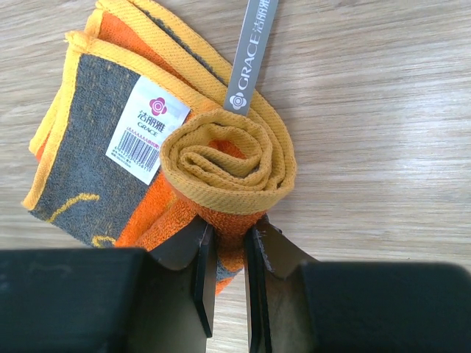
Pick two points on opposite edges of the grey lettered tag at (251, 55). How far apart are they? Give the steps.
Real size ≈ 1.2 cm
Edge pixels: (236, 51), (262, 58)
Size in pixels = √((262 - 236)² + (58 - 51)²) = 27 px
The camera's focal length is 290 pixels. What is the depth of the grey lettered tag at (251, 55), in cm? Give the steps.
Distance = focal length × real size / size in pixels = 290 × 1.2 / 27 = 12.9 cm
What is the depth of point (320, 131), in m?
0.142
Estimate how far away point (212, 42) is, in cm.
14.3
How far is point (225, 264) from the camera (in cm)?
12.9
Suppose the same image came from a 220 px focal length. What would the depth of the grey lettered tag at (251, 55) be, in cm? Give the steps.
Distance = focal length × real size / size in pixels = 220 × 1.2 / 27 = 9.8 cm
